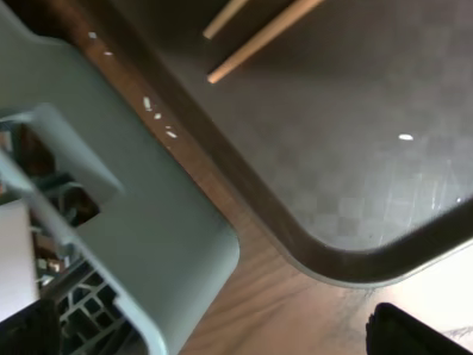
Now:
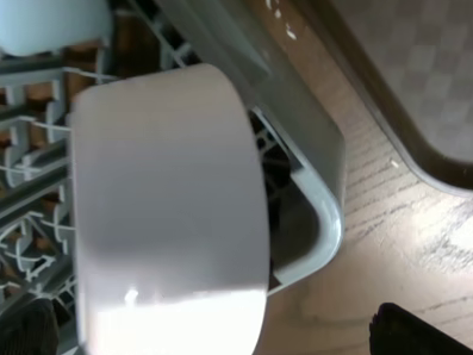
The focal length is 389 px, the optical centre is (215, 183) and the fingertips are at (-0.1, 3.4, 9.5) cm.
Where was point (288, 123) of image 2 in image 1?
[117, 251]
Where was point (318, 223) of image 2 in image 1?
[145, 344]
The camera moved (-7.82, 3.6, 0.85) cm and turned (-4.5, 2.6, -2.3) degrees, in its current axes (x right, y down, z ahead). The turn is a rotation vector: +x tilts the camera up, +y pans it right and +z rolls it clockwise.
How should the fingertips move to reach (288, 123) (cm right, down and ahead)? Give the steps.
In image 1: (117, 251)
Lens distortion: small
With the camera's turn undone = (117, 251) rotated by (4.5, -2.6, 2.3) degrees = (97, 216)
Shift in x = 97 − 288 = -191 px
Pixels from centre = 97 − 215 = -118 px
Depth = (focal length × move right − pixels from centre × move ahead) ÷ shift = (389 × (-7.82) − (-118) × 0.85) ÷ (-191) = (-3041.98 − (-100.3)) ÷ (-191) = -2941.68 ÷ (-191) = 15.4 cm
Right of the camera = (x − centre x) × depth ÷ focal length = (288 − 215) × 15.4 ÷ 389 = 2.9 cm
Down from the camera = (y − centre y) × depth ÷ focal length = (123 − 183) × 15.4 ÷ 389 = -2.4 cm
Offset = (right, down, depth) − fingertips = (2.9, -2.4, 15.4) − (-0.1, 3.4, 9.5) = (3.0, -5.8, 5.9) cm
Would the fingertips close on that exact spot? no
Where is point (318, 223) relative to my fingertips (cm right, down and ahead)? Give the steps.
In image 1: (145, 344)
Lens distortion: small
With the camera's turn undone = (145, 344) rotated by (4.5, -2.6, 2.3) degrees = (123, 307)
Shift in x = 123 − 318 = -195 px
Pixels from centre = 123 − 215 = -92 px
Depth = (focal length × move right − pixels from centre × move ahead) ÷ shift = (389 × (-7.82) − (-92) × 0.85) ÷ (-195) = (-3041.98 − (-78.2)) ÷ (-195) = -2963.78 ÷ (-195) = 15.2 cm
Right of the camera = (x − centre x) × depth ÷ focal length = (318 − 215) × 15.2 ÷ 389 = 4.0 cm
Down from the camera = (y − centre y) × depth ÷ focal length = (223 − 183) × 15.2 ÷ 389 = 1.6 cm
Offset = (right, down, depth) − fingertips = (4.0, 1.6, 15.2) − (-0.1, 3.4, 9.5) = (4.1, -1.8, 5.7) cm
Would the fingertips close on that exact spot? no
